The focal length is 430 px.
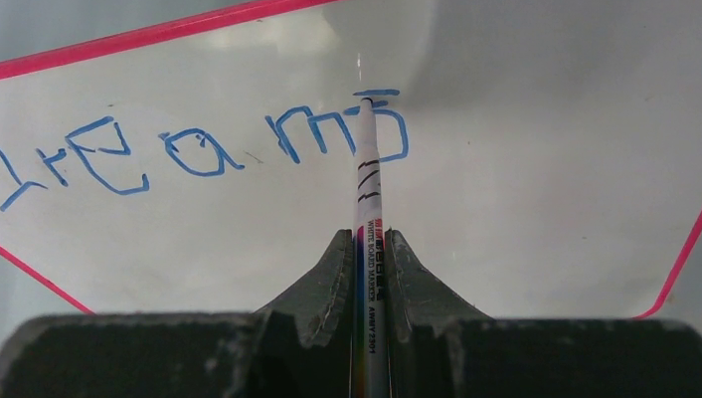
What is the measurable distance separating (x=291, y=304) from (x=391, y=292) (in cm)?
2.5

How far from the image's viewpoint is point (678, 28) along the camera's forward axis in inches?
6.11

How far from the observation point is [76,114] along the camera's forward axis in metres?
0.19

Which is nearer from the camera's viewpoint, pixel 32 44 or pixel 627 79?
pixel 627 79

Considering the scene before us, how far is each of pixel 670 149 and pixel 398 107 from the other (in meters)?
0.14

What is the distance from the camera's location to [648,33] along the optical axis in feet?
0.52

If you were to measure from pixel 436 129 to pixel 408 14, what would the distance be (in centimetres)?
5.6

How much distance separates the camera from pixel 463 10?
154 millimetres

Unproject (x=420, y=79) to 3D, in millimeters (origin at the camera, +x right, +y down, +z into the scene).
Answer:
(29, -50, 176)

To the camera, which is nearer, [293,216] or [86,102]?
[86,102]

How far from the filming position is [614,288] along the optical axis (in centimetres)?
29.0

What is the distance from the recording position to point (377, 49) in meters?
0.17

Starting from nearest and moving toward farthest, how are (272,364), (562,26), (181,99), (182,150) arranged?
(272,364)
(562,26)
(181,99)
(182,150)

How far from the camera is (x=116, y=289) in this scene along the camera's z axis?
0.992 feet

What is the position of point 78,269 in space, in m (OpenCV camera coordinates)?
(-0.176, 0.045, 0.285)

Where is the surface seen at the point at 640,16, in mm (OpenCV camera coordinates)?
(109, -69, 152)

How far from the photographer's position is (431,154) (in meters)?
0.21

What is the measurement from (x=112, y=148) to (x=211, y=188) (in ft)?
0.16

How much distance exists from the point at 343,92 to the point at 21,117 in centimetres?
14.5

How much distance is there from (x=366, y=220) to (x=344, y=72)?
6.7cm

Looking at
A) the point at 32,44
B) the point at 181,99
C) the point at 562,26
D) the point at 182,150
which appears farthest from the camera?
the point at 32,44

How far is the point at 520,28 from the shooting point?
15.8 cm

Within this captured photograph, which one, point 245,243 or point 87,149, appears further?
point 245,243
